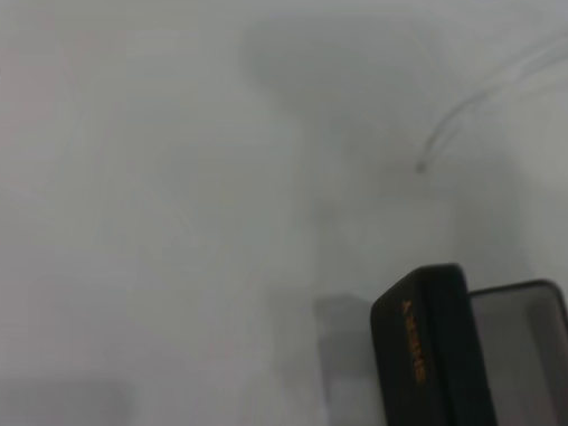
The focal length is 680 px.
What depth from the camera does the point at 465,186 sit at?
345mm

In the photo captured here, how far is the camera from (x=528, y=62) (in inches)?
14.74

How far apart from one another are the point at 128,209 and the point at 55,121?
0.06 meters

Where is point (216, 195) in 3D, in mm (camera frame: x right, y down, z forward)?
(-33, -9, 333)

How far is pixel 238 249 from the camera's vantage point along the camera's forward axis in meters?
0.32

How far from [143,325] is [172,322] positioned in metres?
0.01

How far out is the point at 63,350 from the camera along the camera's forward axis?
302 mm

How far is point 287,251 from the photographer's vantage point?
0.33m

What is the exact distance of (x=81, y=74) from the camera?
0.35 metres

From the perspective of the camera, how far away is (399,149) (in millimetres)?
350

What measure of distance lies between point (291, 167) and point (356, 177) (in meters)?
0.03

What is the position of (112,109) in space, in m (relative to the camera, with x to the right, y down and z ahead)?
(-0.087, -0.053, 0.345)

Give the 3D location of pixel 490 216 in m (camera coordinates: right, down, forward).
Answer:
(0.101, 0.002, 0.340)

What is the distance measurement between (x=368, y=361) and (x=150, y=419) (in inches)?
3.94

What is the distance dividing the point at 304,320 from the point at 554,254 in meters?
0.13

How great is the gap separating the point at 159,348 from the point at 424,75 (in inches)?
7.74

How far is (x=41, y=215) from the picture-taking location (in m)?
0.32

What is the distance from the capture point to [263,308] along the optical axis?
31.5 centimetres
